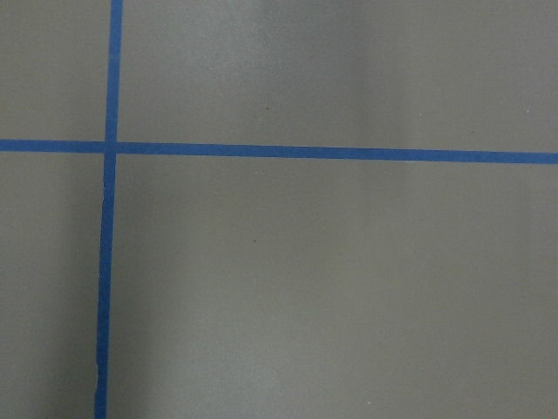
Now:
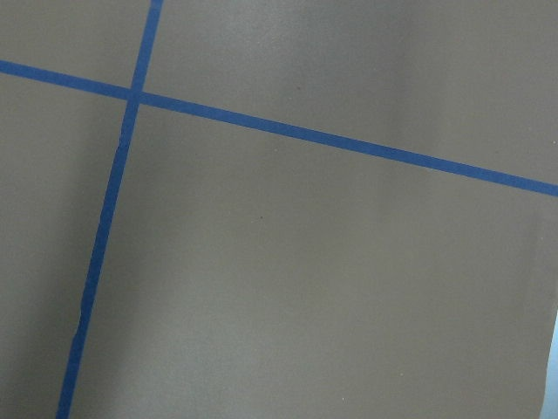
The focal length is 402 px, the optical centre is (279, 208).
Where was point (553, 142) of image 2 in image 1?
[526, 111]
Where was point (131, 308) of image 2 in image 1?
[145, 354]
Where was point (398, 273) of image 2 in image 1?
[399, 269]
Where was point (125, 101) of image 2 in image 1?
[101, 154]
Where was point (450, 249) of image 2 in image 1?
[445, 235]
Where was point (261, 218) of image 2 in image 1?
[254, 242]
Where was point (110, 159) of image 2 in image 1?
[98, 213]
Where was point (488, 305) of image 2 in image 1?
[494, 283]
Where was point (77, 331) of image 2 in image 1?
[97, 386]
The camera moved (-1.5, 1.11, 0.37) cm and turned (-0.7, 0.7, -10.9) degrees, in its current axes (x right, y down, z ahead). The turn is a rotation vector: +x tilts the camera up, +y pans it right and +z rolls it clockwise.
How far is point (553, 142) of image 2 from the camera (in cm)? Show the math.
In image 1: (526, 111)
Lens distortion: small
Without the rotation = (526, 111) rotated by (0.7, -0.7, 10.9) degrees = (534, 154)
Disparity in x = 534 - 553 = -19 px
Pixels from centre = 534 - 279 = 255 px
Depth = (focal length * move right - pixels from centre * move ahead) / disparity = (402 * (-1.5) - 255 * 0.37) / (-19) = (-603 - 94.35) / (-19) = -697.35 / (-19) = 36.7 cm
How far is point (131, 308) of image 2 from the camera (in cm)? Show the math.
In image 1: (145, 354)
Lens distortion: small
Without the rotation = (145, 354) rotated by (0.7, -0.7, 10.9) degrees = (115, 321)
Disparity in x = 115 - 131 = -16 px
Pixels from centre = 115 - 279 = -164 px
Depth = (focal length * move right - pixels from centre * move ahead) / disparity = (402 * (-1.5) - (-164) * 0.37) / (-16) = (-603 - (-60.68)) / (-16) = -542.32 / (-16) = 33.9 cm
